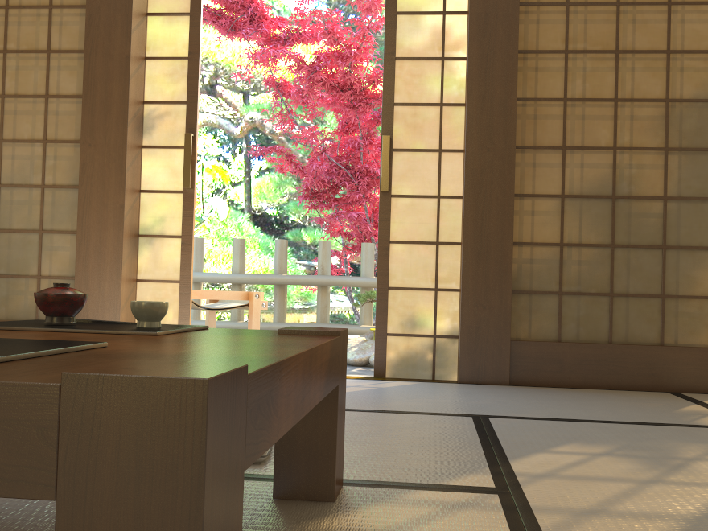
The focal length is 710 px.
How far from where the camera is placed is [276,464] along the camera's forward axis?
1.47 metres

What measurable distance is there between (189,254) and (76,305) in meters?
2.58

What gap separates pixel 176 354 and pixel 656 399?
2796mm

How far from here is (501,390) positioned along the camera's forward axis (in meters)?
3.33

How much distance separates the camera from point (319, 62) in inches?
261

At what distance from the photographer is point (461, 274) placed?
3.63 m

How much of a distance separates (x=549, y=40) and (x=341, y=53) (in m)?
2.89

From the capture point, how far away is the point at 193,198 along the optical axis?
3979 mm

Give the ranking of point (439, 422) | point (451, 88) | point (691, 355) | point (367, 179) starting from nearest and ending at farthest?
point (439, 422) → point (691, 355) → point (451, 88) → point (367, 179)

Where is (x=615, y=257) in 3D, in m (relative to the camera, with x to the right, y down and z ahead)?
(1.33, -0.04, 3.62)

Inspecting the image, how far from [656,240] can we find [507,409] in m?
1.45

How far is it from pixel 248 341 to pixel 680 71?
324 cm

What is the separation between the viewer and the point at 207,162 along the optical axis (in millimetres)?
9910

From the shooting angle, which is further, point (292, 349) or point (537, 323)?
point (537, 323)

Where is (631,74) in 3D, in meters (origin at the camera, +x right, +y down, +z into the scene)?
(1.42, -0.98, 3.66)

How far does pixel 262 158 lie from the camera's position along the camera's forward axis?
396 inches

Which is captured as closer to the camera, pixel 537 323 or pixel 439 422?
pixel 439 422

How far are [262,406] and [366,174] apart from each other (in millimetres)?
6278

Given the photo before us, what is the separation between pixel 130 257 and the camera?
391cm

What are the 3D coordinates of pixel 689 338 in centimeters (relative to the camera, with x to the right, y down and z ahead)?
(169, 37, 357)

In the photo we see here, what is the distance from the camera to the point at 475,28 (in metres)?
3.66

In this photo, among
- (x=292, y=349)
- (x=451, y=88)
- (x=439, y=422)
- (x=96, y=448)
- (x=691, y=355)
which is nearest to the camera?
(x=96, y=448)

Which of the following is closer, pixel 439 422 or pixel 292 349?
pixel 292 349
